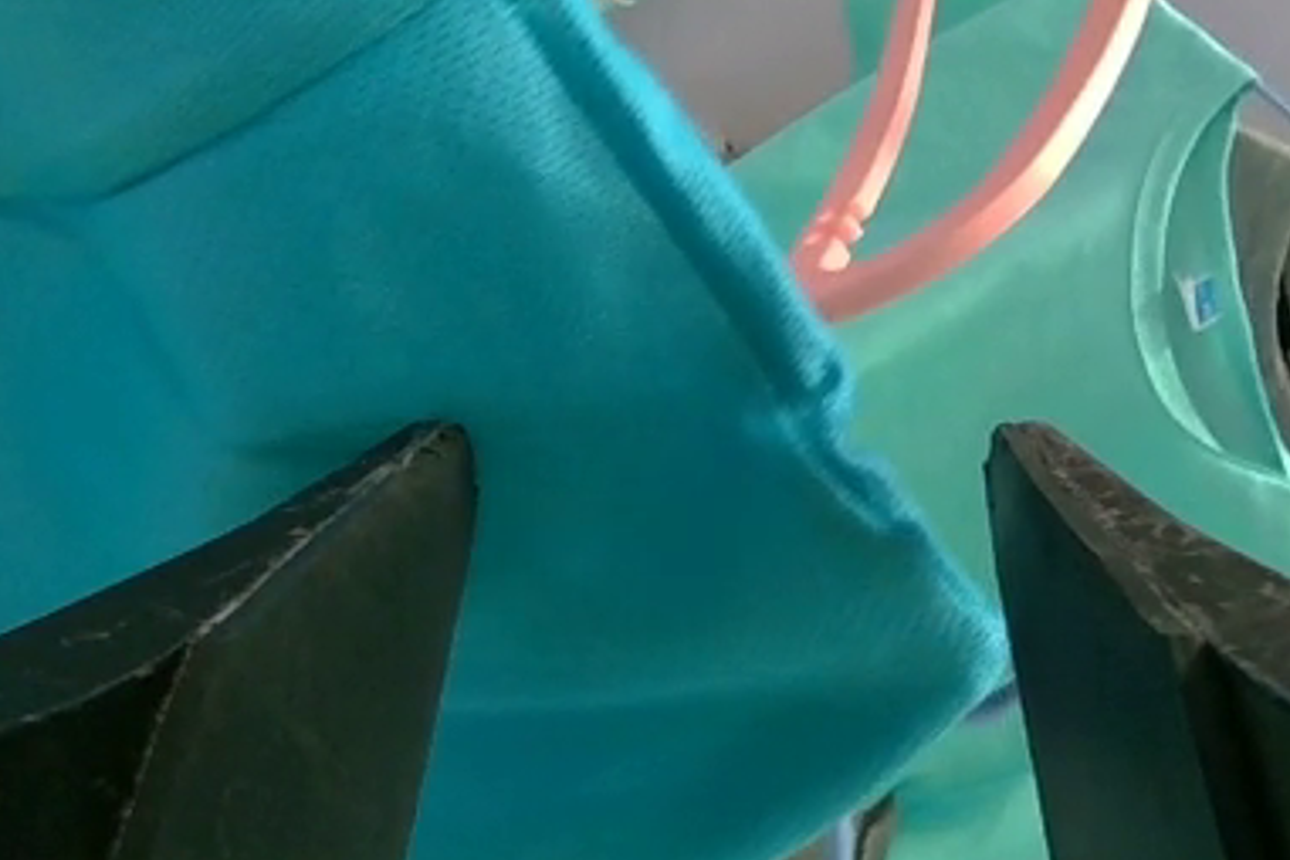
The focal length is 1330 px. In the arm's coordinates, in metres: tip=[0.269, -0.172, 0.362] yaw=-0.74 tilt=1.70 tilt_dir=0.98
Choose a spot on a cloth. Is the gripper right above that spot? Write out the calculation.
Cloth: at (191, 181)
Spot straight below the gripper: (726, 444)
Offset right in the image ≈ -0.059 m
Offset up in the image ≈ 0.008 m
Image right, in the arm's axes = (cos(yaw), sin(yaw)) = (cos(-0.74), sin(-0.74)) = (0.738, -0.674)
Image up, in the arm's axes = (-sin(yaw), cos(yaw)) = (0.674, 0.738)
Move = offset right × image right + offset up × image up = -0.059 × (0.738, -0.674) + 0.008 × (0.674, 0.738) = (-0.038, 0.046) m
Goal = tip + move = (0.269, -0.172) + (-0.038, 0.046) = (0.231, -0.126) m
Distance to move = √((-0.038)² + 0.046²) = 0.060 m
Lined up (within 0.02 m)? 0.060 ≥ 0.02, so no
